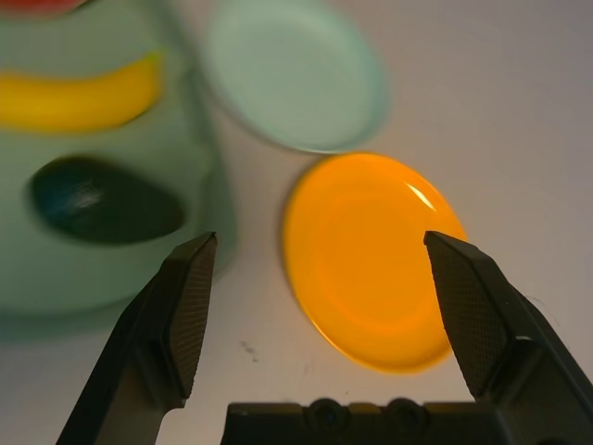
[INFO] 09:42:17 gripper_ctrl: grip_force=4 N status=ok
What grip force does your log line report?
4 N

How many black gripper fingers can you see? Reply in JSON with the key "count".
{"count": 2}

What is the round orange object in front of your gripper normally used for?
Serving food

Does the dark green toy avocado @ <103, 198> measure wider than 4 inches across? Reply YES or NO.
NO.

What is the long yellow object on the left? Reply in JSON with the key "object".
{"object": "banana"}

